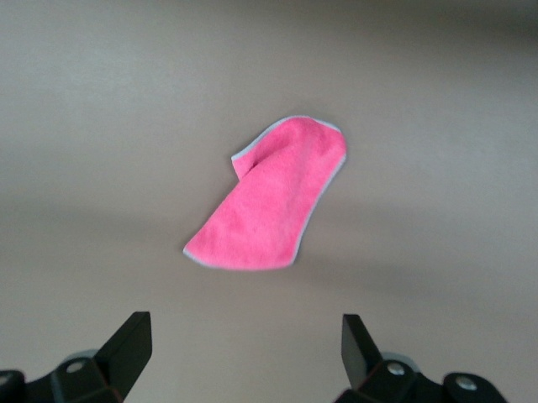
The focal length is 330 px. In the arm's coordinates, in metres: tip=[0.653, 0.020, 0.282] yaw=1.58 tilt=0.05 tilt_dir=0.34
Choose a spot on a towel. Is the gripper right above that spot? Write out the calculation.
Towel: pixel (287, 168)
Going straight down, the gripper lands at: (257, 215)
Offset right in the image ~ 0.038 m
Offset up in the image ~ 0.062 m
Image right, in the arm's axes = (cos(yaw), sin(yaw)) = (cos(1.58), sin(1.58)) = (-0.009, 1.000)
Image up, in the arm's axes = (-sin(yaw), cos(yaw)) = (-1.000, -0.009)
Move = offset right * image right + offset up * image up = 0.038 * (-0.009, 1.000) + 0.062 * (-1.000, -0.009) = (-0.062, 0.037) m
New position = tip + move = (0.653, 0.020) + (-0.062, 0.037) = (0.591, 0.057) m
Distance to move = sqrt((-0.062)**2 + 0.037**2) = 0.072 m
Lined up (within 0.02 m)? 0.072 >= 0.02, so no
